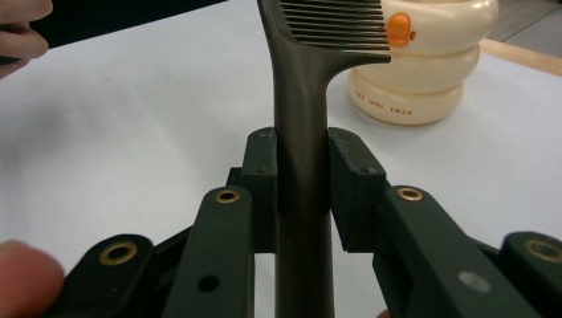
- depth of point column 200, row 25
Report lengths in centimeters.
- 45.4 cm.
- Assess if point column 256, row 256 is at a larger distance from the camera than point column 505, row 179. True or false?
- false
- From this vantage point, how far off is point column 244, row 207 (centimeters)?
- About 6.4 cm.
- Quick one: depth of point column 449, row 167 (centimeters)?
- 22.0 cm.
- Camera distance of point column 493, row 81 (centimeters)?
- About 30.3 cm from the camera.
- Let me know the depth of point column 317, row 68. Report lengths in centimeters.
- I'd estimate 9.0 cm.
